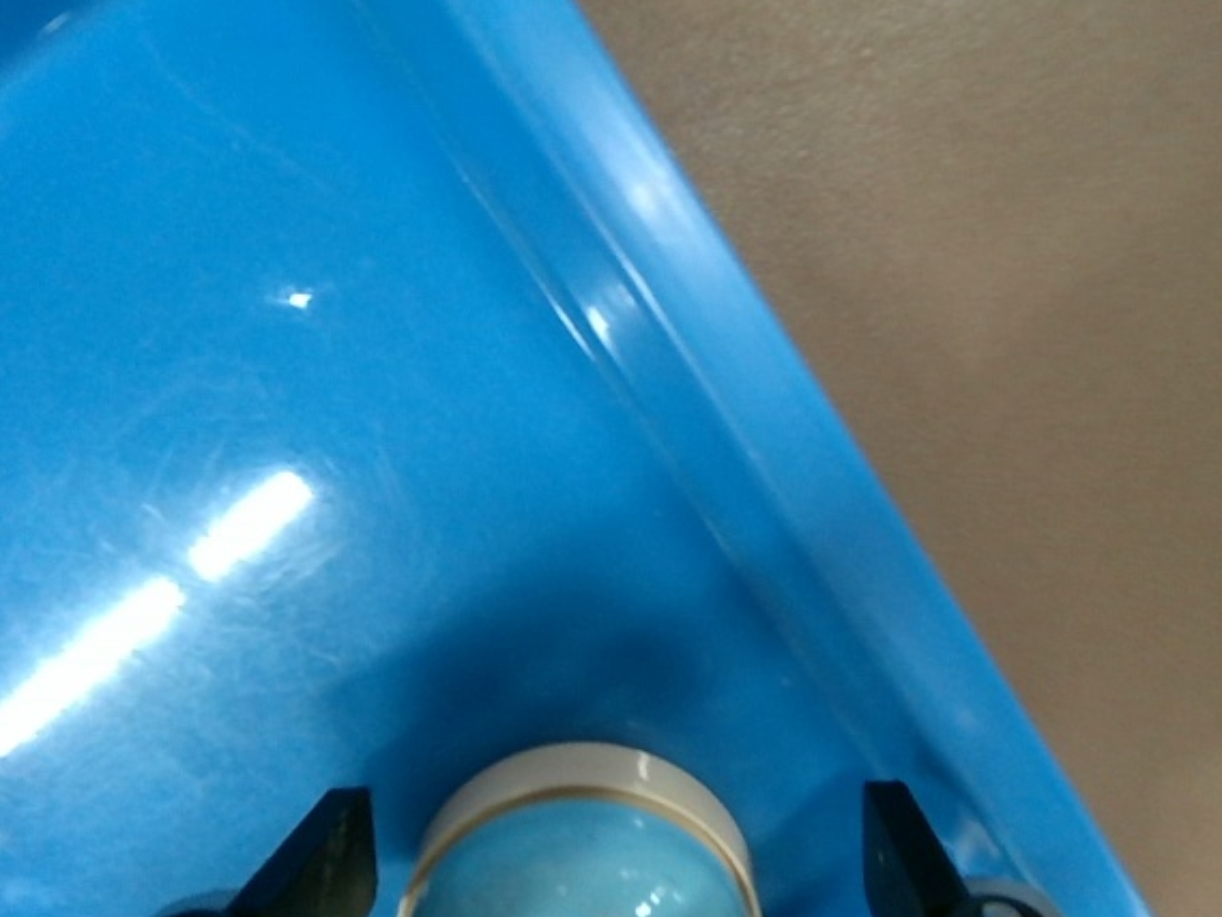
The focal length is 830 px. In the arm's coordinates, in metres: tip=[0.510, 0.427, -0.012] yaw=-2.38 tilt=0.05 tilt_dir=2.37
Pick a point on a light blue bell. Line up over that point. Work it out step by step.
Light blue bell: pixel (585, 892)
Spot straight below the gripper: (618, 799)
Gap right in the picture: about -0.004 m
Gap up in the picture: about 0.003 m
Picture right, in the arm's axes = (cos(yaw), sin(yaw)) = (cos(-2.38), sin(-2.38)) = (-0.724, -0.690)
Picture up, in the arm's axes = (-sin(yaw), cos(yaw)) = (0.690, -0.724)
Move = gap right * picture right + gap up * picture up = -0.004 * (-0.724, -0.690) + 0.003 * (0.690, -0.724) = (0.005, 0.001) m
New position = tip + move = (0.510, 0.427) + (0.005, 0.001) = (0.515, 0.428) m
Distance to move = sqrt(0.005^2 + 0.001^2) = 0.005 m
Lined up before moving (within 0.02 m)? 0.005 < 0.02, so yes
